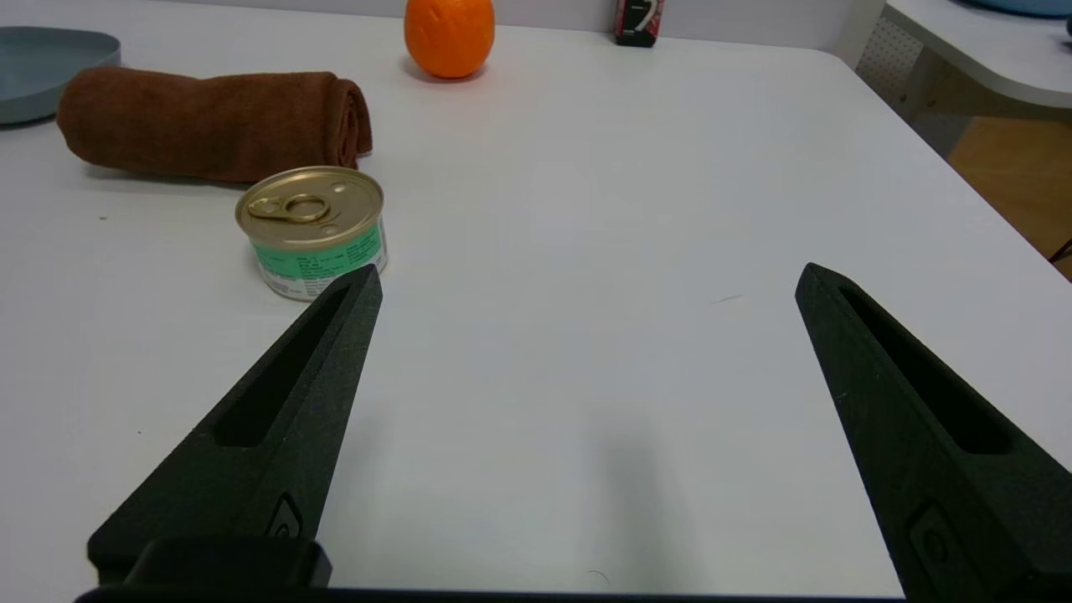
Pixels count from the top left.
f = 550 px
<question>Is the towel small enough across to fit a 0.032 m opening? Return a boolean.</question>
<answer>False</answer>
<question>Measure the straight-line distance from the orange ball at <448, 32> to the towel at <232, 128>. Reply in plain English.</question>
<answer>A straight line from the orange ball at <448, 32> to the towel at <232, 128> would be 0.194 m long.</answer>
